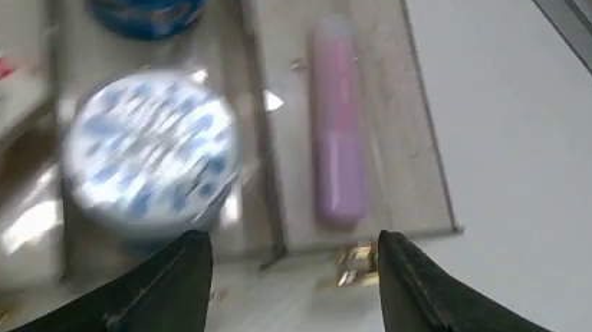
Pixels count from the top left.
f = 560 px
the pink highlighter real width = 2.5 centimetres
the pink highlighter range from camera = 30.7 centimetres
